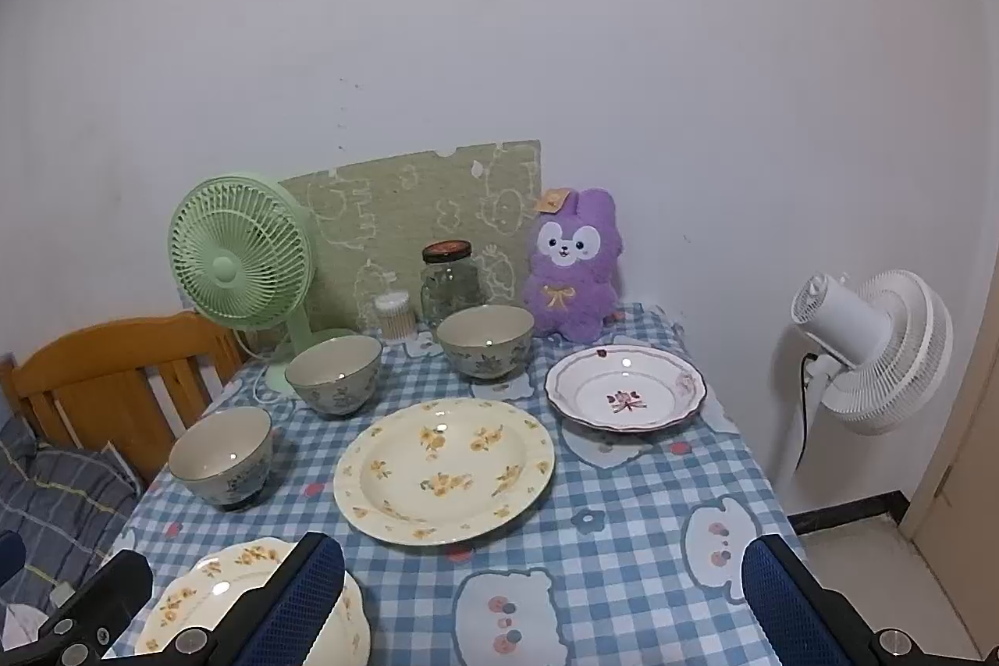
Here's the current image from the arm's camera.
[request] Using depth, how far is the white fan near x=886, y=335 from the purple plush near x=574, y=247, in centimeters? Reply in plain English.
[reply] Measured point to point, the white fan near x=886, y=335 and the purple plush near x=574, y=247 are 50.6cm apart.
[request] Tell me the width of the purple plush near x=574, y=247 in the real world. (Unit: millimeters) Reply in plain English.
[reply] The purple plush near x=574, y=247 is roughly 121mm across.
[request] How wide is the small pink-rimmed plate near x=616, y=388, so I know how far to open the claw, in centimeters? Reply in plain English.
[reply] The true width of the small pink-rimmed plate near x=616, y=388 is 17.7cm.
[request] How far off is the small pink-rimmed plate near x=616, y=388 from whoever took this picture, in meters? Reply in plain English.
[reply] The small pink-rimmed plate near x=616, y=388 is at a depth of 0.560m.
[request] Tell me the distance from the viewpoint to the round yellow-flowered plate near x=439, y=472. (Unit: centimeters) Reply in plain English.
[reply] The round yellow-flowered plate near x=439, y=472 has a depth from the camera of 45.8cm.
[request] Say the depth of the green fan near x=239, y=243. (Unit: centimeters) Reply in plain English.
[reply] The range from the camera to the green fan near x=239, y=243 is 46.0cm.
